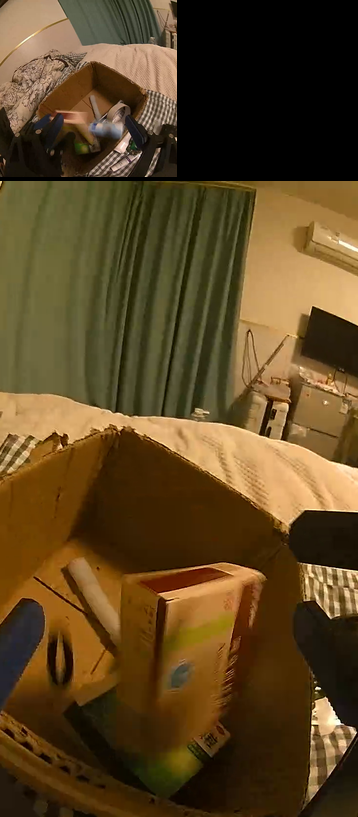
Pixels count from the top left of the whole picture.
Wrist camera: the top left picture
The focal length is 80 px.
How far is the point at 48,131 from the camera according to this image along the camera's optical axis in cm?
7.1

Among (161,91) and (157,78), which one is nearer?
(161,91)

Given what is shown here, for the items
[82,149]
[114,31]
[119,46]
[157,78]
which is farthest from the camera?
[114,31]

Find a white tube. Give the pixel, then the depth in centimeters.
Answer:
(94, 107), 32.8 centimeters

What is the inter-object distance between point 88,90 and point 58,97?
14.2 cm

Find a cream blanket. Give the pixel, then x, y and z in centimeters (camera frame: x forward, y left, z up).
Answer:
[156, 64], at (31.7, -34.6, 13.1)

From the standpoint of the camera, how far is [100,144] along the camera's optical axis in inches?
7.79

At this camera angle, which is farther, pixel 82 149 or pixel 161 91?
pixel 161 91

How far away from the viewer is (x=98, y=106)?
33.7 cm

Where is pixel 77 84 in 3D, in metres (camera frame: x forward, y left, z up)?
(0.307, 0.040, 0.013)

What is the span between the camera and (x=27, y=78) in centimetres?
34.4

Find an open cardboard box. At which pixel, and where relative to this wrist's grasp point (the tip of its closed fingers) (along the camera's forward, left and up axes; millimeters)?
(74, 88), offset (178, 62, 40)

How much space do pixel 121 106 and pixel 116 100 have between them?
0.10 meters

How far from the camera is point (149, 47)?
15.70 inches

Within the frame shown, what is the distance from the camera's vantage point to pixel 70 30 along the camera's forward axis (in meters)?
0.86

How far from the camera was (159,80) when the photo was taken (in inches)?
10.96

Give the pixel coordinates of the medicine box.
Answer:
(73, 117)

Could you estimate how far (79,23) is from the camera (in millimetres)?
914

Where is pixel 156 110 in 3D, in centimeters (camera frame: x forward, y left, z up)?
(22.9, -25.1, -7.9)

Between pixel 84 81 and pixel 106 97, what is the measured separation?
0.12 metres

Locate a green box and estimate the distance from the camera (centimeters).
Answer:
(81, 148), 19.3 centimeters

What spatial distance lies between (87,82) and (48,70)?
292 millimetres

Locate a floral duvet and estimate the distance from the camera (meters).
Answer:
(31, 82), 0.356 meters
